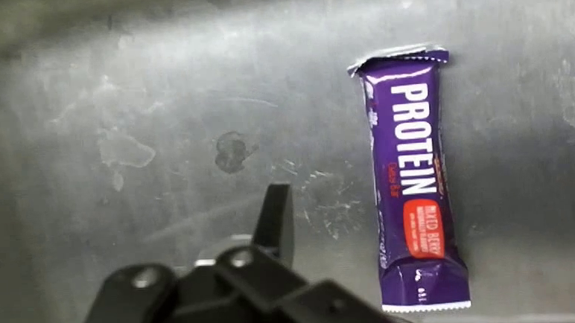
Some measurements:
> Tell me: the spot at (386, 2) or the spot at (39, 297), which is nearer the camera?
The spot at (386, 2)
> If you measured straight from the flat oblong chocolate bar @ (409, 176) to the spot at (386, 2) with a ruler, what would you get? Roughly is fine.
89 millimeters
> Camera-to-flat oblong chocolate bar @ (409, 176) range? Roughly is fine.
272 millimeters
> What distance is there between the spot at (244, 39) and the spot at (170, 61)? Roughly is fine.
45 millimeters
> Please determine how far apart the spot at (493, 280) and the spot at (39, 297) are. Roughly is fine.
264 millimeters
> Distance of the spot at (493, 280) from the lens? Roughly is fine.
297 millimeters
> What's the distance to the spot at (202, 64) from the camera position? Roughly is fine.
302 millimeters
